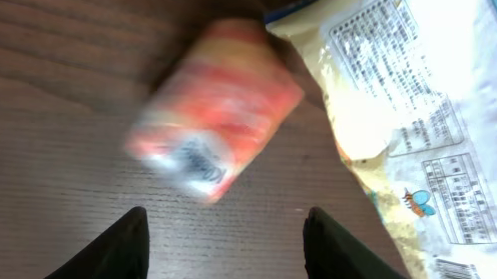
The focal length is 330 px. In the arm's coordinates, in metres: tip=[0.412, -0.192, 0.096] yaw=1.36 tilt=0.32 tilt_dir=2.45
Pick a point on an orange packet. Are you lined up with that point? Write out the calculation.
Orange packet: at (215, 112)
Where the gripper would land: (203, 166)
Gap right in the picture ≈ 0.005 m
Gap up in the picture ≈ 0.025 m
Picture right, in the arm's axes = (cos(yaw), sin(yaw)) = (cos(1.36), sin(1.36)) = (0.209, 0.978)
Picture up, in the arm's axes = (-sin(yaw), cos(yaw)) = (-0.978, 0.209)
Move = gap right × picture right + gap up × picture up = 0.005 × (0.209, 0.978) + 0.025 × (-0.978, 0.209) = (-0.023, 0.010) m
Goal = tip + move = (0.412, -0.192) + (-0.023, 0.010) = (0.389, -0.182) m
Distance to move = √((-0.023)² + 0.010²) = 0.025 m
Lined up (within 0.02 m)? 0.025 ≥ 0.02, so no
